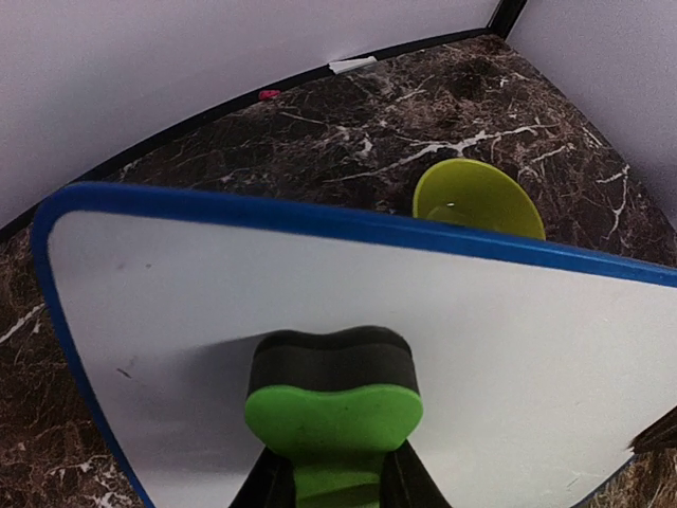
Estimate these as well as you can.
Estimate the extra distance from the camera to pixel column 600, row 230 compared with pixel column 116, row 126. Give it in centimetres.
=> 5.2 centimeters.
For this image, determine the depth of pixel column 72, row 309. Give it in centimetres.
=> 8.1 centimeters.
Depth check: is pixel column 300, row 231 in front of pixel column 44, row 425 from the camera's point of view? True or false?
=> True.
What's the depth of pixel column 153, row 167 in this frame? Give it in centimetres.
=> 28.6 centimeters.
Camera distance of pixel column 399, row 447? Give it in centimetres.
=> 7.6 centimeters.
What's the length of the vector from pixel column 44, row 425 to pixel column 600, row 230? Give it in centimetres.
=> 56.0 centimeters.
